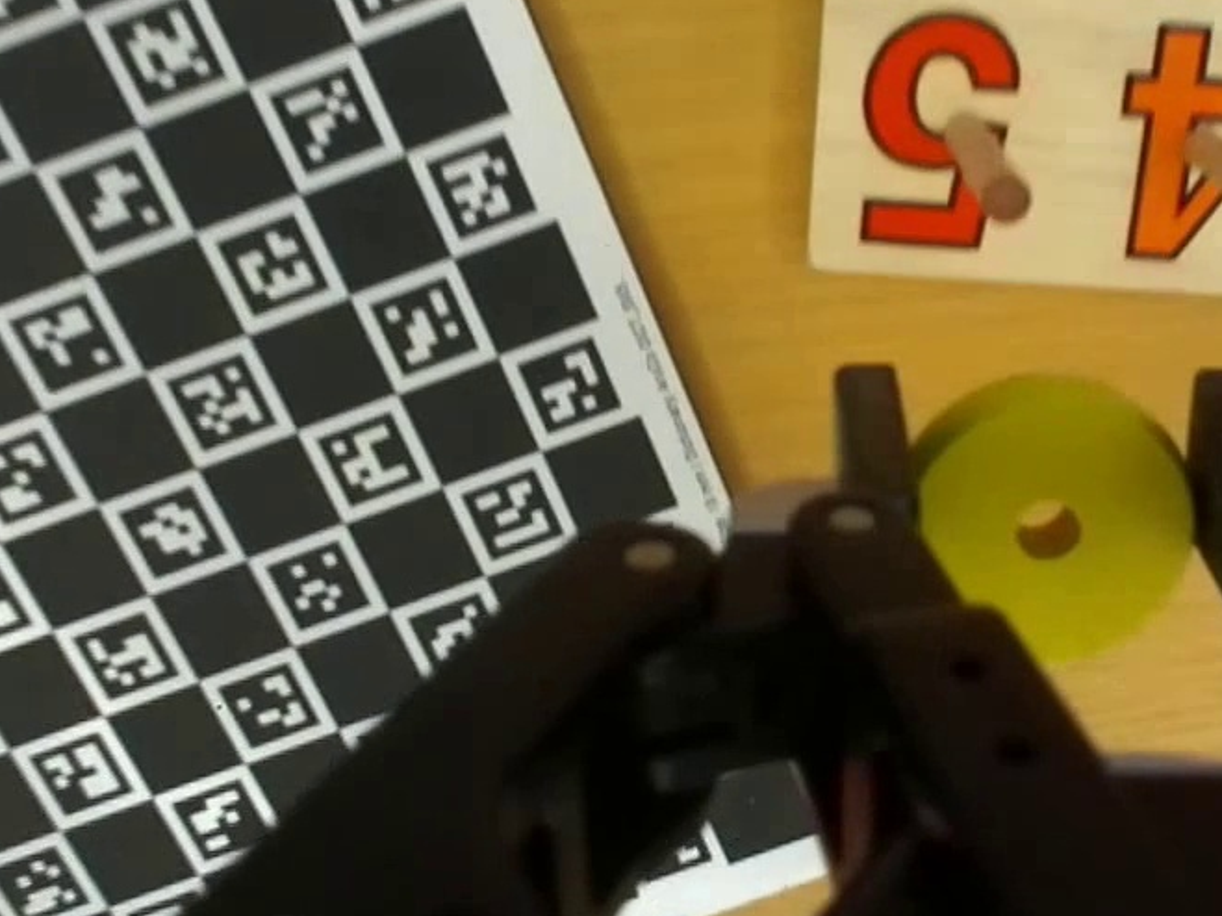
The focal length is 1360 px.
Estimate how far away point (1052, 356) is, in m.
0.260
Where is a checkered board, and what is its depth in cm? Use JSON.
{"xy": [143, 379], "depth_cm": 24.6}
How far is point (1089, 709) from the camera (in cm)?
28.6
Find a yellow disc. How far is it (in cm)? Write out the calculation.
Position in the image: (1059, 514)
Edge pixels: (981, 389), (1138, 625)
Apparent size = √((1138 - 981)² + (625 - 389)²) = 283 px
Actual size ≈ 3.5 cm
Depth = focal length × actual size / apparent size = 1360 × 3.5 / 283 = 16.8 cm
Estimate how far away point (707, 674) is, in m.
0.115
